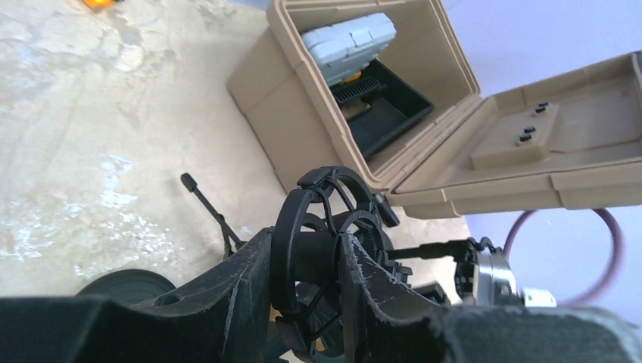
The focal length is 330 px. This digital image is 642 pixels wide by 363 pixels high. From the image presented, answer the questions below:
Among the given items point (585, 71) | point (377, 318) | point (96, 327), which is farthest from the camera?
point (585, 71)

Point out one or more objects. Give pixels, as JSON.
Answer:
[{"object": "ring", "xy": [291, 226]}]

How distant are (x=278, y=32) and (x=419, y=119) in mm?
311

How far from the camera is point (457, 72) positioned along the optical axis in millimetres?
654

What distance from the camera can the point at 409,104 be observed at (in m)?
0.61

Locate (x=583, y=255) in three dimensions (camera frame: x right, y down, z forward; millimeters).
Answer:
(567, 158, 709)

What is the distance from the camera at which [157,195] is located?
1.228ft

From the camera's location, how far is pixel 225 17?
0.50 meters

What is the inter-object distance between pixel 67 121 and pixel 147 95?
0.291ft

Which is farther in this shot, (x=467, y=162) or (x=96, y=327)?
(x=467, y=162)

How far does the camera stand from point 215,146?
17.19 inches

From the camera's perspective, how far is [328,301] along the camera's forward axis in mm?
142

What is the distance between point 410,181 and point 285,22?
8.58 inches

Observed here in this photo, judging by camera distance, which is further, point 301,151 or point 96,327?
point 301,151

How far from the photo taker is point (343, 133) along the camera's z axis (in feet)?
1.14

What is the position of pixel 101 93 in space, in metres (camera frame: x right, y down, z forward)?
(-0.252, -0.102, 0.362)

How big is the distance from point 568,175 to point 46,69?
490mm

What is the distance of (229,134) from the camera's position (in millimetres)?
455
